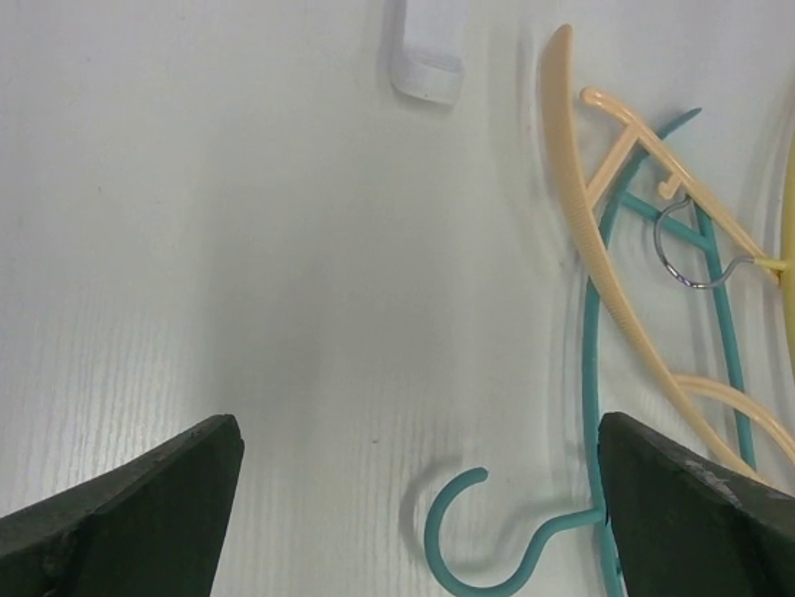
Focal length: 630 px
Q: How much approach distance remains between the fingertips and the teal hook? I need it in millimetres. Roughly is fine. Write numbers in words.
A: ten millimetres
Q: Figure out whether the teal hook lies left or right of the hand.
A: right
